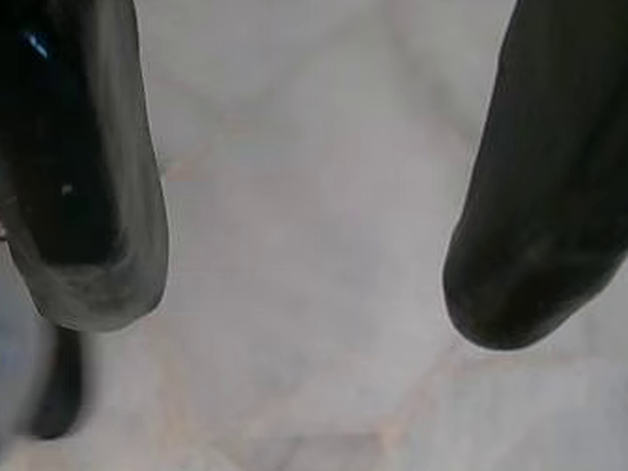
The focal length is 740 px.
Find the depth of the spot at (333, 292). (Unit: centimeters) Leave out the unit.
64.5
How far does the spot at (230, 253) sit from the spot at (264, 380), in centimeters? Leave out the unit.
11.2
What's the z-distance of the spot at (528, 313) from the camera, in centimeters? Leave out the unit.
9.1
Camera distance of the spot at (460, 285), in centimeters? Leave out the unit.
10.1
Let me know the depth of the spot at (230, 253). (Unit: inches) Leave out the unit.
24.9
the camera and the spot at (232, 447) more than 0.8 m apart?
nope
